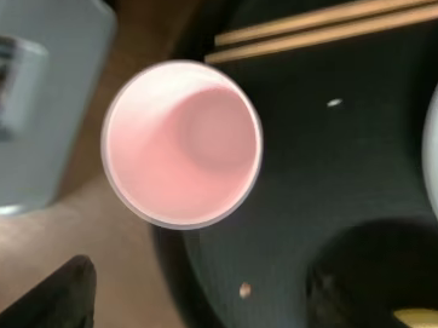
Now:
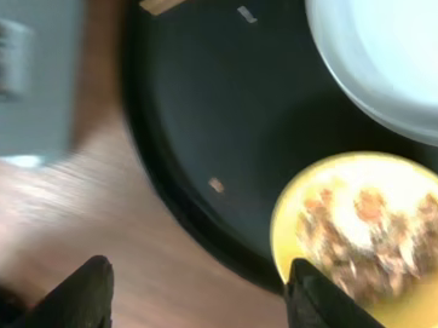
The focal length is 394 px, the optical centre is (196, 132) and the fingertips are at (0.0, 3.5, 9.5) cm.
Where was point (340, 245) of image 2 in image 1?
out of view
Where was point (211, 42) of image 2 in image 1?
[281, 123]
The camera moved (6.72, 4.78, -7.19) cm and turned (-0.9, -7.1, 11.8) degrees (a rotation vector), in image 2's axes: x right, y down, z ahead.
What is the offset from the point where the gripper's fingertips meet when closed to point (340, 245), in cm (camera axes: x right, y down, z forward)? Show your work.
In image 1: out of view, so can't triangulate
Depth by eye ~ 27.7 cm
Right of the camera = (x - centre x) * depth / focal length = (340 - 196) * 27.7 / 394 = 10.1 cm
Down from the camera = (y - centre y) * depth / focal length = (245 - 132) * 27.7 / 394 = 7.9 cm
Offset = (right, down, depth) - fingertips = (10.1, 7.9, 27.7) - (0.0, 3.5, 9.5) = (10.1, 4.4, 18.2) cm
Would the fingertips close on that exact spot? no
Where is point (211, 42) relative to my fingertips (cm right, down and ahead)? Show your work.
In image 1: (281, 123)
Lens distortion: small
Without the rotation = (281, 123) rotated by (0.9, 7.1, -11.8) degrees = (329, 93)
Parallax in x = 329 - 211 = 118 px
Pixels from centre = 329 - 196 = 133 px
Depth = (focal length * move right - pixels from centre * move ahead) / parallax = (394 * 6.72 - 133 * (-7.19)) / 118 = (2647.68 - (-956.27)) / 118 = 3603.95 / 118 = 30.5 cm
Right of the camera = (x - centre x) * depth / focal length = (211 - 196) * 30.5 / 394 = 1.2 cm
Down from the camera = (y - centre y) * depth / focal length = (42 - 132) * 30.5 / 394 = -7.0 cm
Offset = (right, down, depth) - fingertips = (1.2, -7.0, 30.5) - (0.0, 3.5, 9.5) = (1.2, -10.5, 21.0) cm
Would the fingertips close on that exact spot? no
